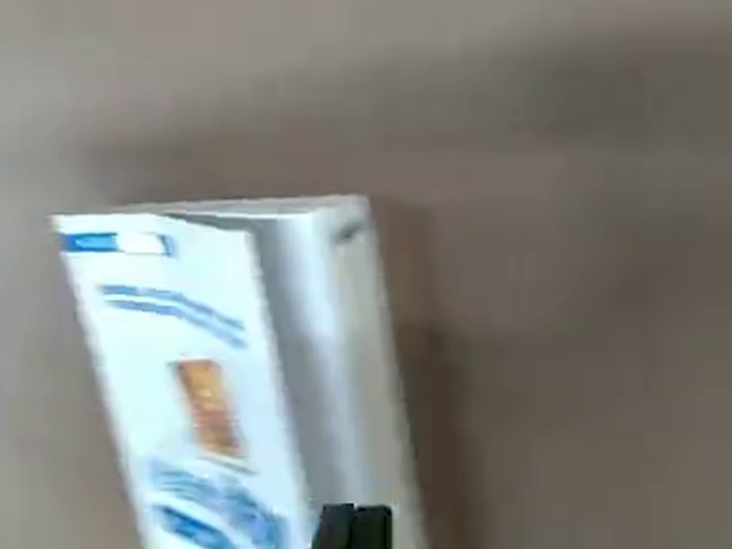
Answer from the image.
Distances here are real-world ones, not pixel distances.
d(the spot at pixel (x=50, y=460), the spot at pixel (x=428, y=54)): 35.1cm
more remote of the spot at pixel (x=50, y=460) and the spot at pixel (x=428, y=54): the spot at pixel (x=50, y=460)
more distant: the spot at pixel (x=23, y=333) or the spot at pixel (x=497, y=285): the spot at pixel (x=23, y=333)
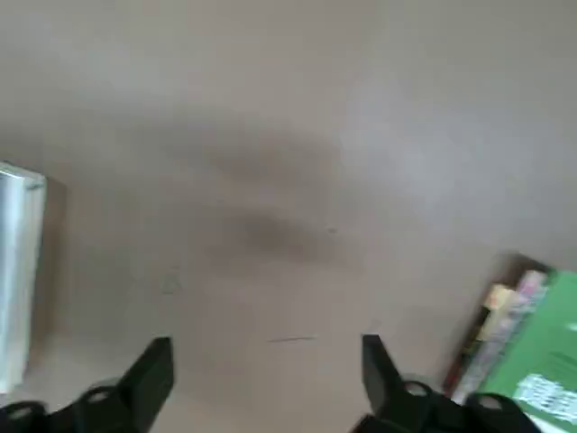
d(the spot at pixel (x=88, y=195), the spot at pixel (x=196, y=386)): 21.9cm
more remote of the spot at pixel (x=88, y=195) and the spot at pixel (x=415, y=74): the spot at pixel (x=88, y=195)
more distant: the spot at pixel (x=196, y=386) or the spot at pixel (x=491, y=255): the spot at pixel (x=196, y=386)
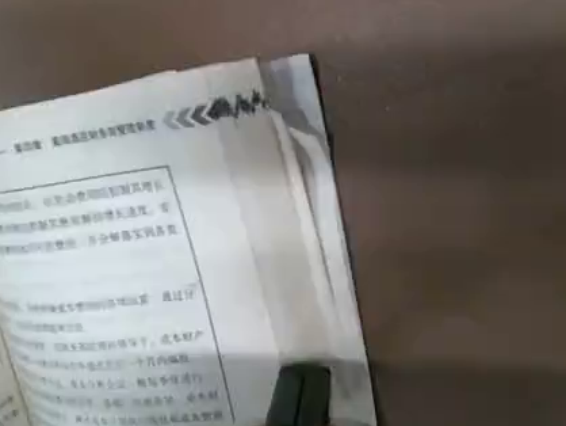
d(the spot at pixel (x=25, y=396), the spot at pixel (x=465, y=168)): 17.0cm
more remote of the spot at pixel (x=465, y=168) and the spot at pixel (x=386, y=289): the spot at pixel (x=386, y=289)
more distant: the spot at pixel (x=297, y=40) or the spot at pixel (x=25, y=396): the spot at pixel (x=25, y=396)
